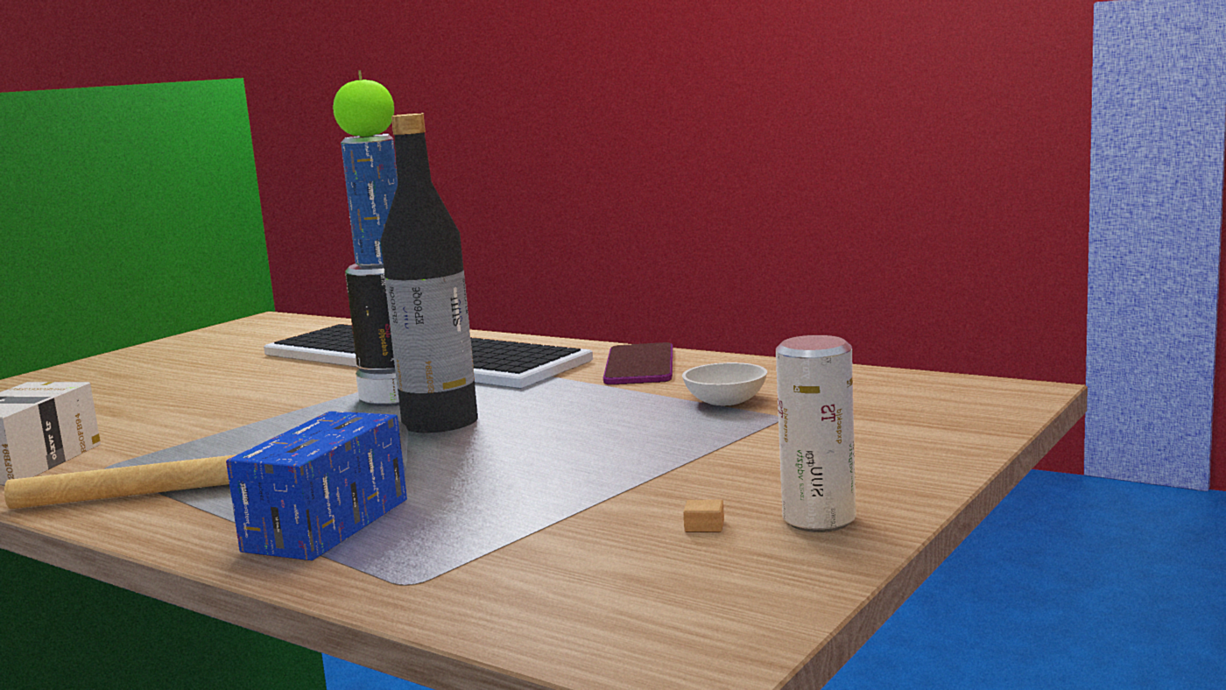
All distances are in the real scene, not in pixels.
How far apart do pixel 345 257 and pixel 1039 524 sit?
8.546ft

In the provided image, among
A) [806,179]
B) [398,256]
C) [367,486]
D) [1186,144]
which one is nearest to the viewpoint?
[367,486]

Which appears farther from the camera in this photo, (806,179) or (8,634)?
(806,179)

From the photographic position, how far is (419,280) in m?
1.121

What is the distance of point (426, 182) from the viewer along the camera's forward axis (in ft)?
3.700

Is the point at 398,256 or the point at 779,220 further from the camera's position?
the point at 779,220

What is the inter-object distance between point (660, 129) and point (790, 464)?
2782 millimetres

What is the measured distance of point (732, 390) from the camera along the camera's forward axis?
45.25 inches

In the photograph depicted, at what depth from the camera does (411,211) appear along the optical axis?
1118 millimetres

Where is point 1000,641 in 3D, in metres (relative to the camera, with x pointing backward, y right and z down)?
(-2.284, 0.741, 0.567)

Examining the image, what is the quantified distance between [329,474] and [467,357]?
0.303m

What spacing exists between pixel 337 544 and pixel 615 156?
9.353ft

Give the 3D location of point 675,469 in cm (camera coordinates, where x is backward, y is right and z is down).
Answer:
(-100.5, 5.3, 10.5)

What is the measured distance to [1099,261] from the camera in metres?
2.959

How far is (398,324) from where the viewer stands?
114.0 centimetres

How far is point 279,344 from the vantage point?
1.534 meters

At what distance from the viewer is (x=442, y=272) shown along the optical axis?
112.7cm
